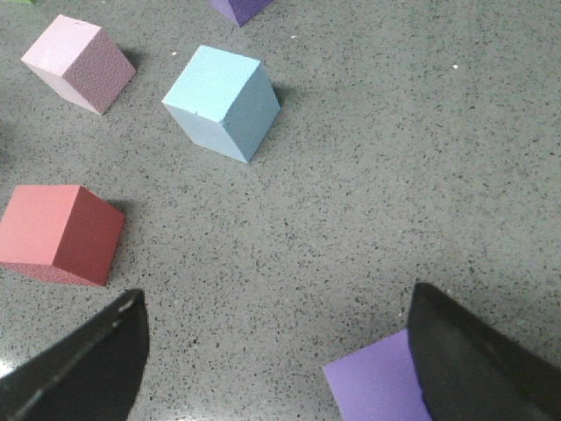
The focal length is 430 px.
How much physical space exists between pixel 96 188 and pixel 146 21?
0.203m

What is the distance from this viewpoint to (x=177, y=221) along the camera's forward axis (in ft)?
1.173

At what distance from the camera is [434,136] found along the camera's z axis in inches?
13.04

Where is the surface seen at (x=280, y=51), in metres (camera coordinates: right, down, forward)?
(0.002, -0.141, 0.409)

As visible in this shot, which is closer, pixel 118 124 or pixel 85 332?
pixel 85 332

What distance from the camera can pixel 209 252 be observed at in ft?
1.109

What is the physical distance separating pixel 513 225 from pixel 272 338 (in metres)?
0.178

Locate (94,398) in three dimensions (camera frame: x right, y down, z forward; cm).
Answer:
(-3.6, 3.9, 8.5)

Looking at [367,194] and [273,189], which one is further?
[273,189]

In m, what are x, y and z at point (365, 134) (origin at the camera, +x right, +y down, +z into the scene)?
(0.070, -0.053, 0.347)

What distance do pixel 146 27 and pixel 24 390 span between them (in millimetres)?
468

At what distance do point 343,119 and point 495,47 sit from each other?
134mm

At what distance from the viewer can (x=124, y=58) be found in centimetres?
42.8

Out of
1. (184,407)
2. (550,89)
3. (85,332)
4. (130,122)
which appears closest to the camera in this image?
(85,332)

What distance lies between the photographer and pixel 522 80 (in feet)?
1.090

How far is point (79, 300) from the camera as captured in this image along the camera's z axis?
34.9 cm

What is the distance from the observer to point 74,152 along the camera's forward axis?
0.420 meters

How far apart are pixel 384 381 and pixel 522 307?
0.374ft

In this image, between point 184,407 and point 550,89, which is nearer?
point 184,407

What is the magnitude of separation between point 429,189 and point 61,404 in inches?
11.25

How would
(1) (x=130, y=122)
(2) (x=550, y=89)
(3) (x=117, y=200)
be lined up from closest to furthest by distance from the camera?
1. (2) (x=550, y=89)
2. (3) (x=117, y=200)
3. (1) (x=130, y=122)

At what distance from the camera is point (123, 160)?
15.75 inches

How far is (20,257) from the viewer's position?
0.306 m
